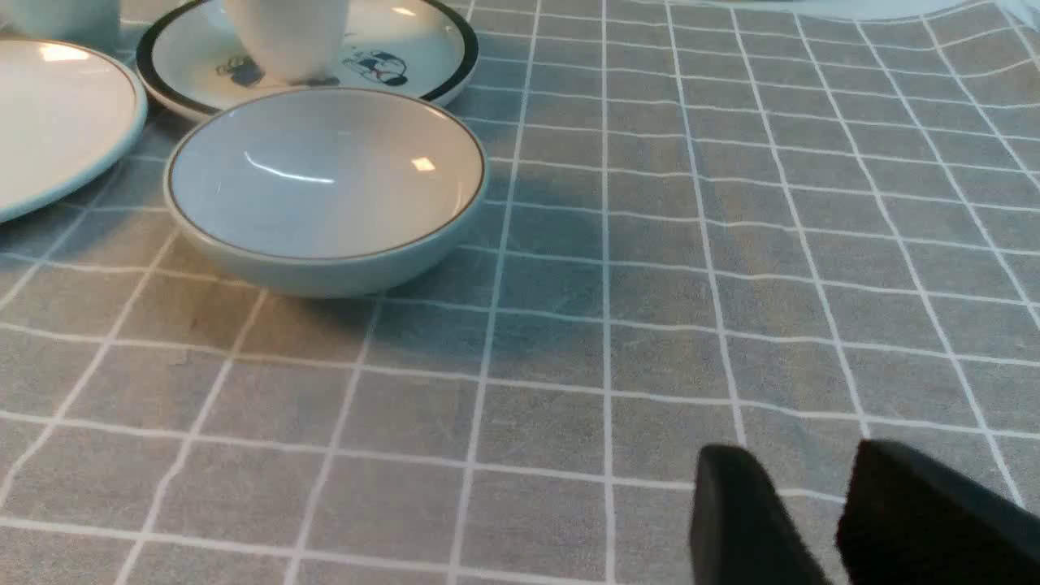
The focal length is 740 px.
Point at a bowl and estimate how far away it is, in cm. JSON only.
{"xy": [324, 187], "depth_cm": 35.1}
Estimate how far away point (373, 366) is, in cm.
28.6
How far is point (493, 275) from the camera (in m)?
0.33
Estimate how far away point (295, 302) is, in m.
0.31
